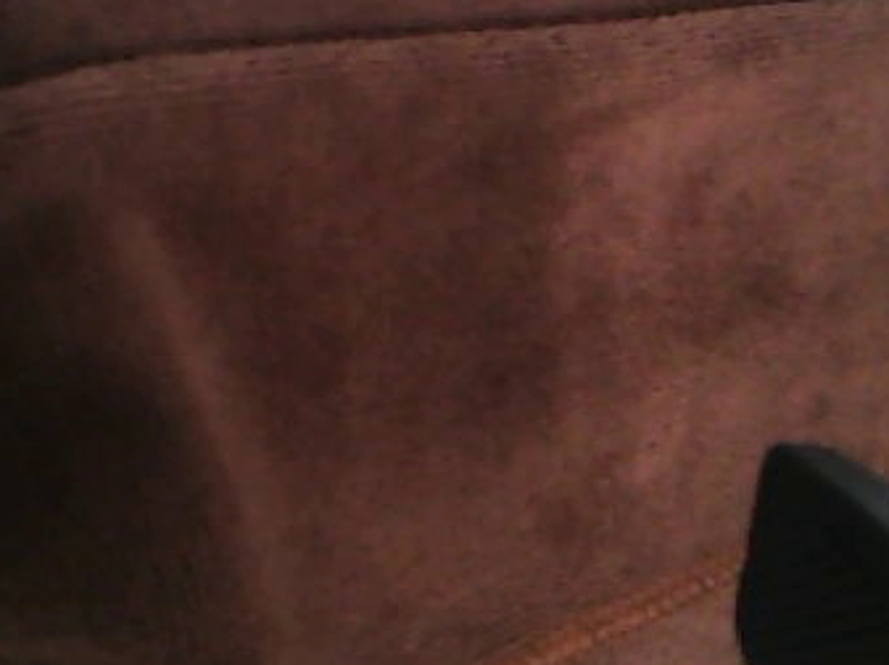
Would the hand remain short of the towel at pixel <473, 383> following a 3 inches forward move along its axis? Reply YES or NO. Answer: NO
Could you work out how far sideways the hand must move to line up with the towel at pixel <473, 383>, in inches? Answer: 0.9 inches right, more or less.
